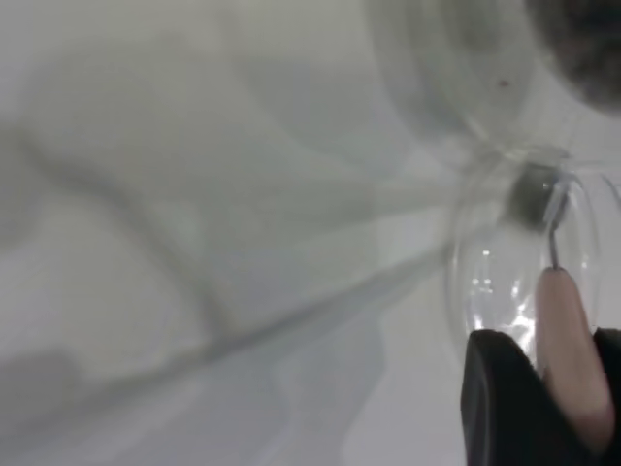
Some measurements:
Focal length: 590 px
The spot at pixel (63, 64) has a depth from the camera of 10.8cm.
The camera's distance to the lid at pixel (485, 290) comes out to 20.1cm.
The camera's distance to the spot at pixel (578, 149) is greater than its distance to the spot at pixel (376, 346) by 8.5cm.
